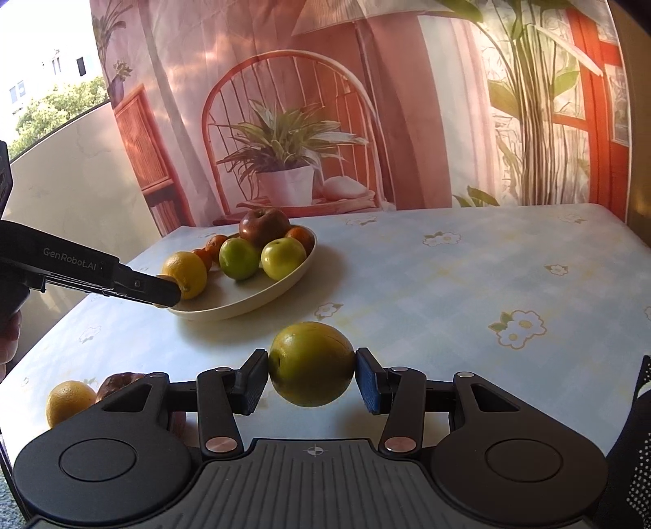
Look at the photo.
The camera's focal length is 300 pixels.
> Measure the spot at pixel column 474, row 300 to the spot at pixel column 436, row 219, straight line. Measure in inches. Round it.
7
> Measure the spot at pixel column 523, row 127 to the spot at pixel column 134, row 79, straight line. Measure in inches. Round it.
35
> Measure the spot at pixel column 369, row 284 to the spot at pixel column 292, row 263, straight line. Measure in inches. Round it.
3
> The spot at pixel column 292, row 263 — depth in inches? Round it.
12
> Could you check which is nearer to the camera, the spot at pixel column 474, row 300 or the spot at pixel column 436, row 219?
spot at pixel column 474, row 300
